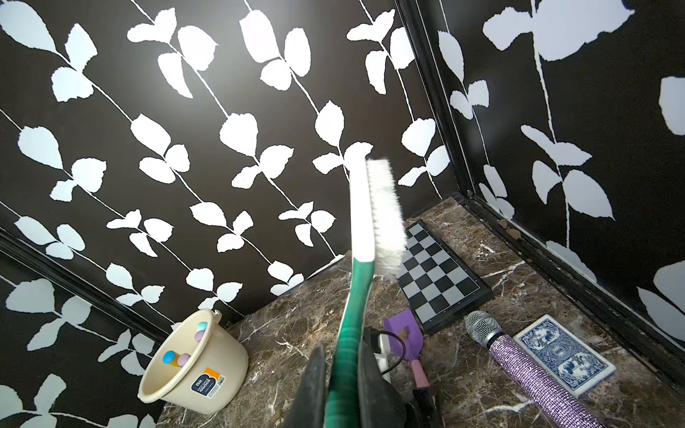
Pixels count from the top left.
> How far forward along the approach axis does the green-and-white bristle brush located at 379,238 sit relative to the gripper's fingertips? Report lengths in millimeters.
Looks like 44 millimeters.
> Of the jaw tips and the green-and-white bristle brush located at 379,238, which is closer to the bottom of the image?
The jaw tips are nearer the bottom of the image than the green-and-white bristle brush located at 379,238.
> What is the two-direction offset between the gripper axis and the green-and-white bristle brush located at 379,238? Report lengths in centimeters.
It's 2.0 centimeters right and 2.5 centimeters up.
